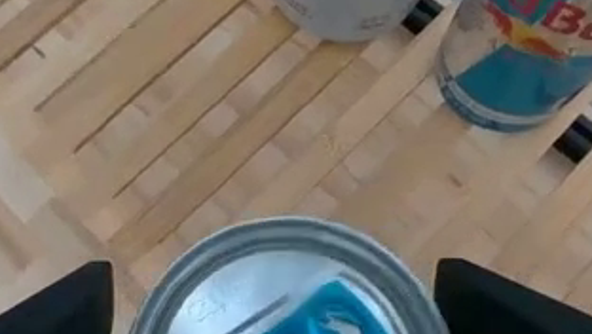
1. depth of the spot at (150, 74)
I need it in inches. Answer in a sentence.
The camera sees the spot at (150, 74) at a depth of 10.2 in.
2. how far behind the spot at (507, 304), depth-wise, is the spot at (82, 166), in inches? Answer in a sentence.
With the spot at (507, 304) set to zero depth, the spot at (82, 166) sits at 6.2 in.
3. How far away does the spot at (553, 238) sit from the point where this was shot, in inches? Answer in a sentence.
Measured from the camera, the spot at (553, 238) is 9.6 in away.
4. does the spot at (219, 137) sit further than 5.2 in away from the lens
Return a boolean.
true
